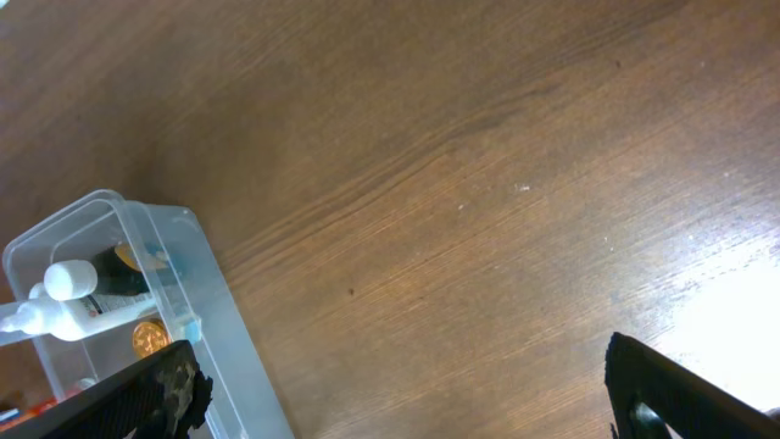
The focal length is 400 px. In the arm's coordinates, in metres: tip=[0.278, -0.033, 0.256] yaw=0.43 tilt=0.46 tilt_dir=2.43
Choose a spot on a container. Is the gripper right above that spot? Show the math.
Container: pixel (104, 221)
Spot straight below the gripper: (448, 253)
Gap right in the image: about -0.294 m
Gap up in the image: about 0.027 m
Image right, in the arm's axes = (cos(yaw), sin(yaw)) = (cos(0.43), sin(0.43)) = (0.909, 0.417)
Image up, in the arm's axes = (-sin(yaw), cos(yaw)) = (-0.417, 0.909)
Move = gap right * image right + gap up * image up = -0.294 * (0.909, 0.417) + 0.027 * (-0.417, 0.909) = (-0.279, -0.098) m
Goal = tip + move = (0.278, -0.033) + (-0.279, -0.098) = (-0.001, -0.131) m
Length of the move = sqrt((-0.279)^2 + (-0.098)^2) = 0.296 m
Lined up (within 0.02 m)? 0.296 >= 0.02, so no
